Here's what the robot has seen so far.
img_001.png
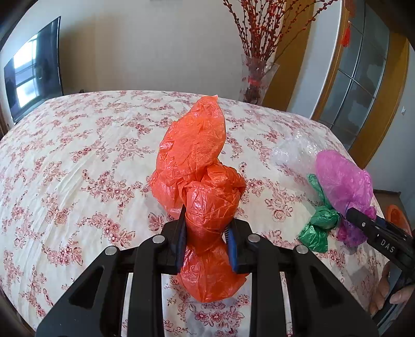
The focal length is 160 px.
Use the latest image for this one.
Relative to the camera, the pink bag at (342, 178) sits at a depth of 6.2 inches.
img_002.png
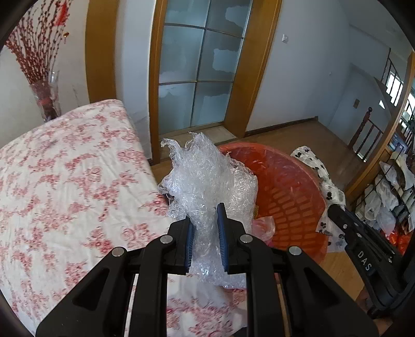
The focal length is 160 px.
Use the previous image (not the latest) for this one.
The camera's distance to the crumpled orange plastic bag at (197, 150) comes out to 4.1 inches.
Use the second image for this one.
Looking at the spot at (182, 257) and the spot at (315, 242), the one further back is the spot at (315, 242).
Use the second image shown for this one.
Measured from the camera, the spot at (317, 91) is 85.3 inches away.
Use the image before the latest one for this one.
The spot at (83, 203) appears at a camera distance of 5.6 inches.
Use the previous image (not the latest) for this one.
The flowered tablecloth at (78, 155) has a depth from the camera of 7.6 inches.
